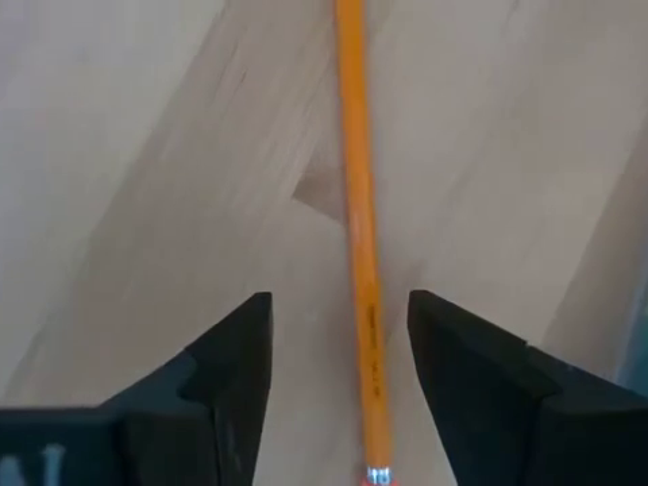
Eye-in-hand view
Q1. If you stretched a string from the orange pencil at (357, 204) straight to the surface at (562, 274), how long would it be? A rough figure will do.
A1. 74 millimetres

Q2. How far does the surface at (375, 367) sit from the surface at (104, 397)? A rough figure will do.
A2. 82 millimetres

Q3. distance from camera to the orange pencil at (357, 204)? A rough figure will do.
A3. 135 millimetres

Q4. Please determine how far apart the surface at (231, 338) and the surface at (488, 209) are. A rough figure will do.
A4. 102 millimetres

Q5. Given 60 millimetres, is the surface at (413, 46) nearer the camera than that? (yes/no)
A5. no

